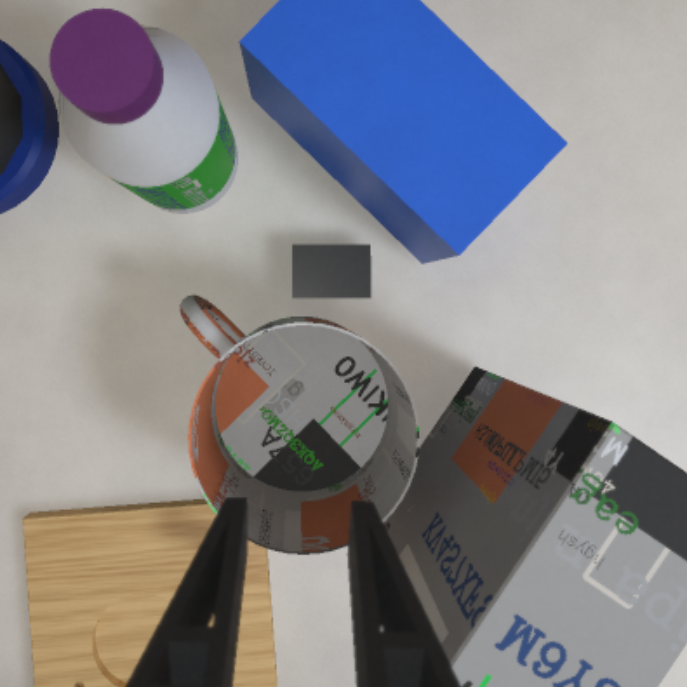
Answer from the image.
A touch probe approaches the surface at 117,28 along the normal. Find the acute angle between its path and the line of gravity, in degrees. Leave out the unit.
0
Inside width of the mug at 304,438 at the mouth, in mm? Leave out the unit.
85
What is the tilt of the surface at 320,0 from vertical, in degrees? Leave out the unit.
90
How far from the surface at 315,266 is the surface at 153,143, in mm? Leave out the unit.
110
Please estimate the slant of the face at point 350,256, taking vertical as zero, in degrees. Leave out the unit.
90
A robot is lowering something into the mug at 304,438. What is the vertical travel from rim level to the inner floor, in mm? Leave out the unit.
70
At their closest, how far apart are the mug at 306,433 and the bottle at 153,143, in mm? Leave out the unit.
41
